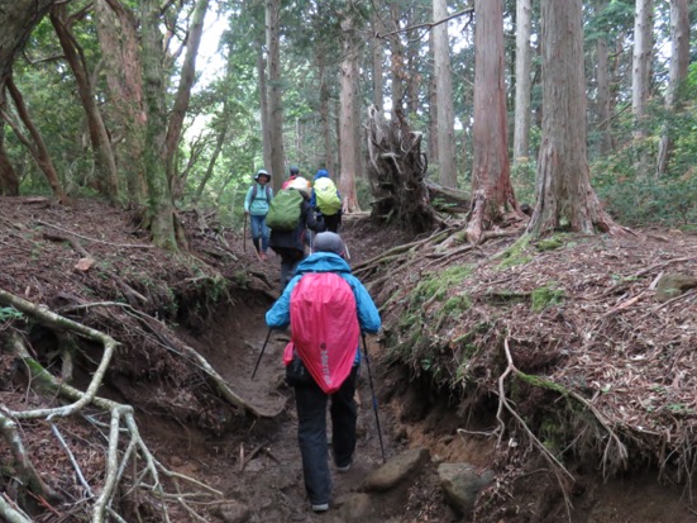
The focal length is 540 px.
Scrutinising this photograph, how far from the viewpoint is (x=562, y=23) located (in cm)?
680

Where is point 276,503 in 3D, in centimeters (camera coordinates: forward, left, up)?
(481, 63, -216)

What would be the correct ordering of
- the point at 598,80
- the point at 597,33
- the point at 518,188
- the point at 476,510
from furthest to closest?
1. the point at 598,80
2. the point at 597,33
3. the point at 518,188
4. the point at 476,510

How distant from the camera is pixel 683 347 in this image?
3634 mm

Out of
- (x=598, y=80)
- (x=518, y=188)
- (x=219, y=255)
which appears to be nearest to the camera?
(x=219, y=255)

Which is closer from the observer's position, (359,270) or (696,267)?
(696,267)

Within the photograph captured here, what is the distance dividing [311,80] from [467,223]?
2492cm

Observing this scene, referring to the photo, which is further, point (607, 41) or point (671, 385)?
point (607, 41)

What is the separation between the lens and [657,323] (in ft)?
13.3

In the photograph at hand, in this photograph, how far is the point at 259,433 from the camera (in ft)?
19.2

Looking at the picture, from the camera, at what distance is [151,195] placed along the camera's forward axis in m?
8.23

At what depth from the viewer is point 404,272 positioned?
858 cm

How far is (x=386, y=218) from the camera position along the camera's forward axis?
13111 millimetres

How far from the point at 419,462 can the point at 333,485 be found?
94 centimetres

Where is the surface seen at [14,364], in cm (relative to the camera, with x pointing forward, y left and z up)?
(382, 220, -69)

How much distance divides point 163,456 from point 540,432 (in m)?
3.15

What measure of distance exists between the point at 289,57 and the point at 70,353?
33589mm

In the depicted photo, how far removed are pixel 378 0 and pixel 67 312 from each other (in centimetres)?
1880

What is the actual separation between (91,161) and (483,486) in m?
13.4

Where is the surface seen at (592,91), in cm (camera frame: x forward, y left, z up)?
(2967, -1395, 965)

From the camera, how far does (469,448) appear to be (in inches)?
182

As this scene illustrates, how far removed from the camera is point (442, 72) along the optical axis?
663 inches
